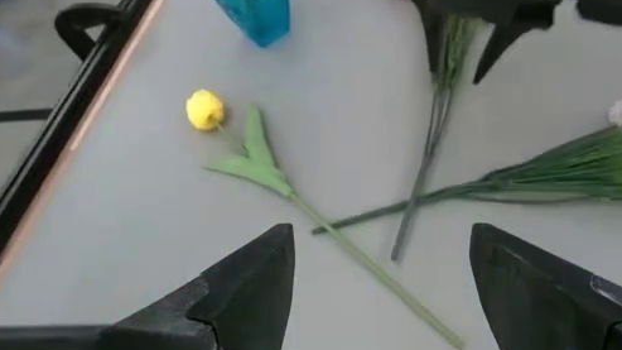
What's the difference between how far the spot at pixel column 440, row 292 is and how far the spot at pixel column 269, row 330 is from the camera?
Approx. 17.9 cm

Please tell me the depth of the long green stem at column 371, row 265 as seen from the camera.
Approx. 28.7 cm

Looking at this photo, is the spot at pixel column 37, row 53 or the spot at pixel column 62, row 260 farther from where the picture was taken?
The spot at pixel column 37, row 53

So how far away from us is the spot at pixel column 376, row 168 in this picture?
Approx. 33.0 cm

